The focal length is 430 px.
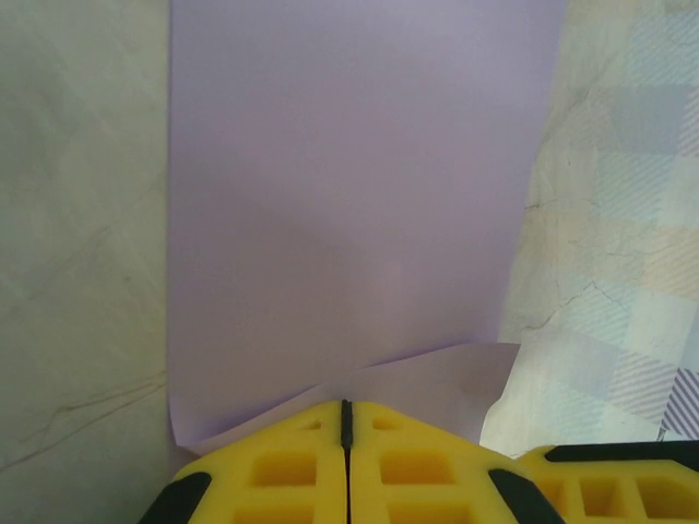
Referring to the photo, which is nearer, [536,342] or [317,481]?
[317,481]

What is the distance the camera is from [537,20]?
0.365 feet

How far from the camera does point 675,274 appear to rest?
0.338 meters

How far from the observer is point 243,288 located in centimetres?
7.0

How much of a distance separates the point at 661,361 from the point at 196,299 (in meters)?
0.468

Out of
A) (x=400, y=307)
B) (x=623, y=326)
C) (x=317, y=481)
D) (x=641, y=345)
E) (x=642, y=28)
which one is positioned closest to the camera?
(x=317, y=481)

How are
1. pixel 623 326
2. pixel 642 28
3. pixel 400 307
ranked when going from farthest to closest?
pixel 623 326 > pixel 642 28 > pixel 400 307

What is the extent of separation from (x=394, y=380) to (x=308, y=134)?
0.061 meters

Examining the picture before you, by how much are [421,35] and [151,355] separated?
75 mm

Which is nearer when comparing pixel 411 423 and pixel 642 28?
pixel 411 423

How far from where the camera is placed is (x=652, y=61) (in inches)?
7.08

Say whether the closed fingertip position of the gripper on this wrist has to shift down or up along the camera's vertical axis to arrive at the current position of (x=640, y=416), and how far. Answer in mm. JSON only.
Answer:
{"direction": "down", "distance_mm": 106}

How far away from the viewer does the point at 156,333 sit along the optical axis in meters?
0.062

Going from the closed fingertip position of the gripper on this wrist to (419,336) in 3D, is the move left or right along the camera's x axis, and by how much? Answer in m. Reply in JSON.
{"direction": "right", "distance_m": 0.018}

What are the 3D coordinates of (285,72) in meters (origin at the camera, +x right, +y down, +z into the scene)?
(-0.009, -0.029, 0.066)

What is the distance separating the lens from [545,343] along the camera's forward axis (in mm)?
172

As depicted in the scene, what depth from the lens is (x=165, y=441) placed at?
0.067 metres

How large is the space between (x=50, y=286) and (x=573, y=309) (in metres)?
0.193

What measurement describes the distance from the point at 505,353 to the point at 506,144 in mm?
69

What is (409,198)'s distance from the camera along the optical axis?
0.093 metres

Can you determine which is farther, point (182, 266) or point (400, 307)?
point (400, 307)

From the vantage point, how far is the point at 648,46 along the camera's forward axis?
172mm

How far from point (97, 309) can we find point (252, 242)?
24mm

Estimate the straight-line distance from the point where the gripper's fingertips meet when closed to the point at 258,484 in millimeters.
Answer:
29

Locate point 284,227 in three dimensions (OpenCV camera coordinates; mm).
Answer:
(-10, -6, 73)

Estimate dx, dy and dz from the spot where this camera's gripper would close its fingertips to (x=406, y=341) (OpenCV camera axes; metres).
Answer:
(0.015, -0.016, 0.012)

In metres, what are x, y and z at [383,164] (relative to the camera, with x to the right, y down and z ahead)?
(0.008, -0.020, 0.085)
